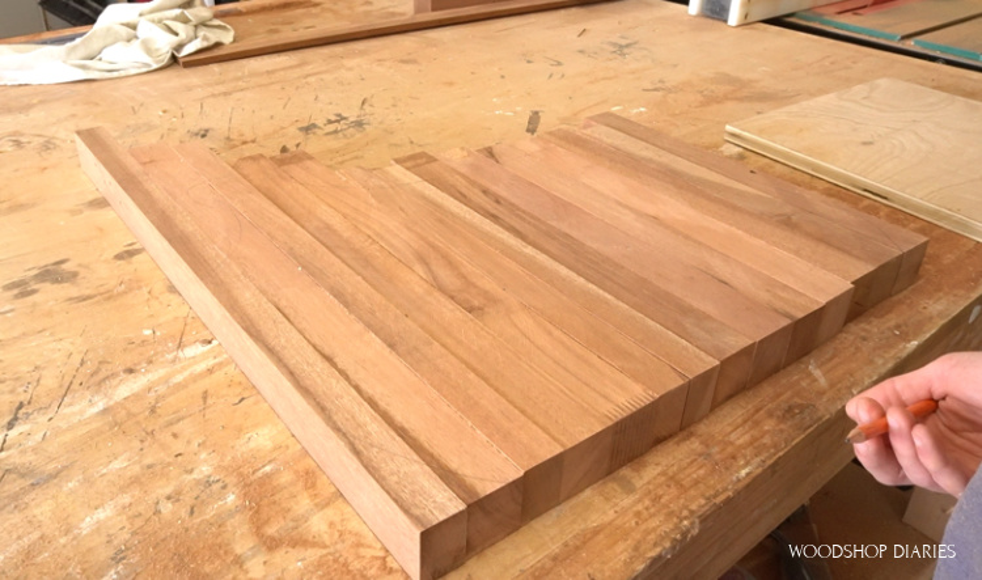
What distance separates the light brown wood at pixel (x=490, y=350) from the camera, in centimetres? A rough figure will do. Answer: Maybe 88 cm.
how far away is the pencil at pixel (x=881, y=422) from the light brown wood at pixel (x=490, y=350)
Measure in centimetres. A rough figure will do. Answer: roughly 31 cm
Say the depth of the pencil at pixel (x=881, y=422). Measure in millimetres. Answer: The pencil at pixel (x=881, y=422) sits about 862 mm away.
